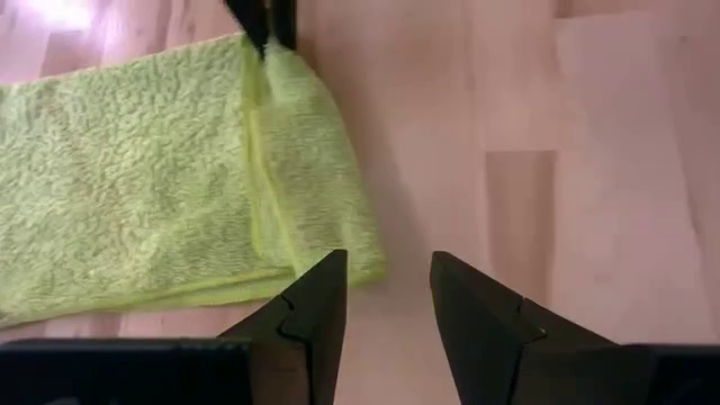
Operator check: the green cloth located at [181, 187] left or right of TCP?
left
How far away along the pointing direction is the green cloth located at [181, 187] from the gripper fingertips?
8.3 cm
